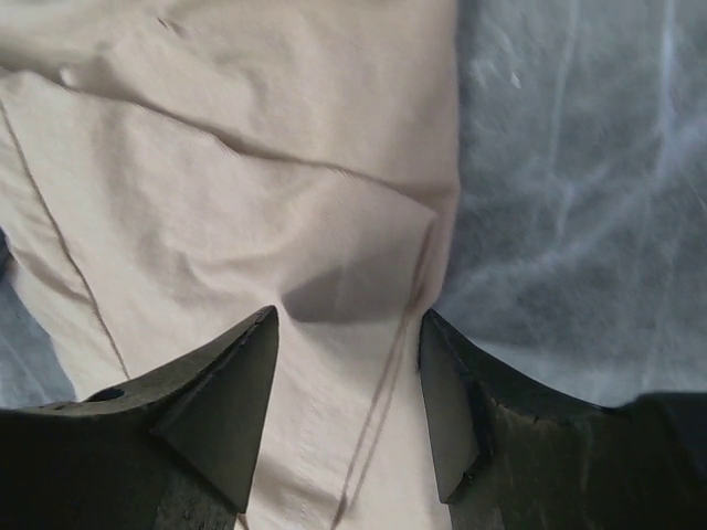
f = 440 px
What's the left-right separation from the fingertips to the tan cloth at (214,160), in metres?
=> left 0.048 metres
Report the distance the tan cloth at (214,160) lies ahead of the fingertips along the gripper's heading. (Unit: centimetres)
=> around 4.6 centimetres
